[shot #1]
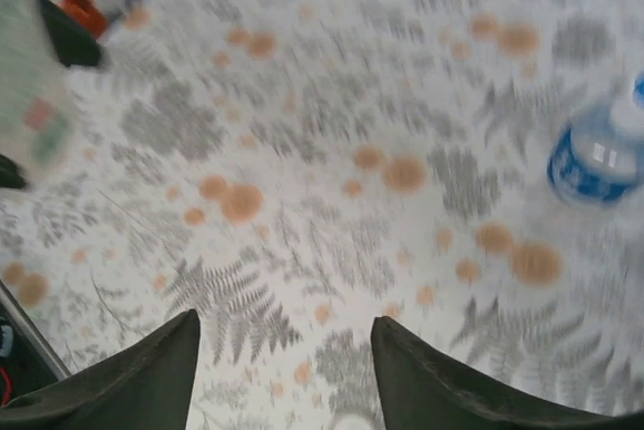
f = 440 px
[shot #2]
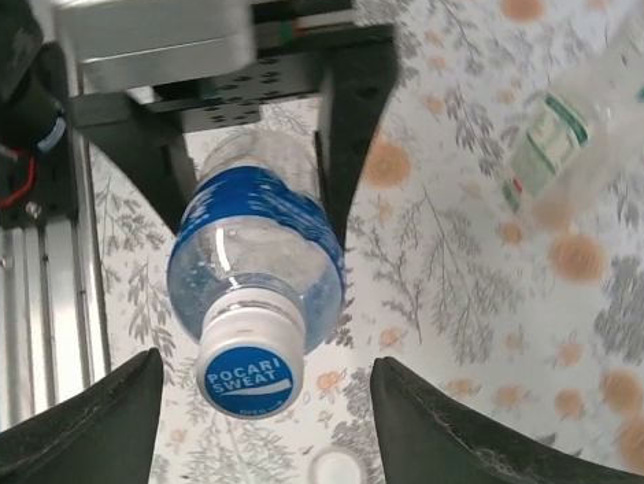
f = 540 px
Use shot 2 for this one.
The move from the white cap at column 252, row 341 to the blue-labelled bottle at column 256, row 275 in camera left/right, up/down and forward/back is 0mm to the right, 18mm up and 25mm forward.
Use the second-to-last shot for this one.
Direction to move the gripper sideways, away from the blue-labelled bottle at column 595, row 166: left.
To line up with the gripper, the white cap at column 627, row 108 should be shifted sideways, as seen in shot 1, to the left.
